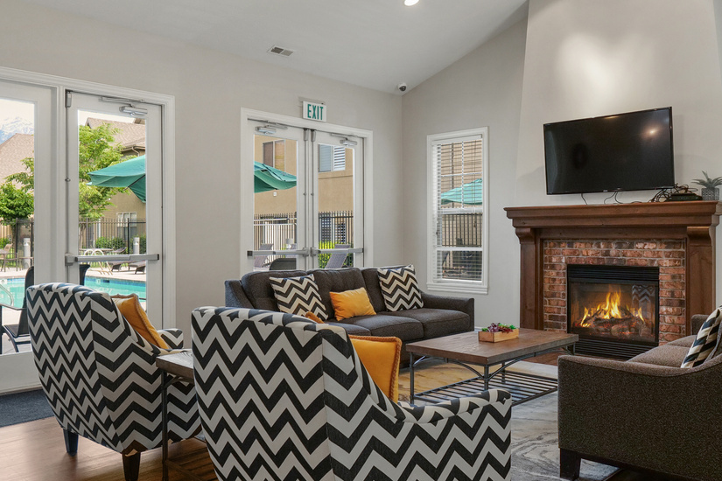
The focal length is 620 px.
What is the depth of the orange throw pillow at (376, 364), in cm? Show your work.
Edges: (393, 336), (393, 402)
True span ~ 20.6 cm
Apparent span = 402 - 336 = 66 px
Distance = focal length * true span / apparent span = 620 * 20.6 / 66 = 193.5 cm
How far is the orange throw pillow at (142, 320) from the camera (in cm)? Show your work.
Edges: (111, 297), (169, 350)
True span ~ 39.1 cm
Apparent span = sqrt((169 - 111)**2 + (350 - 297)**2) = 79 px
Distance = focal length * true span / apparent span = 620 * 39.1 / 79 = 306.9 cm
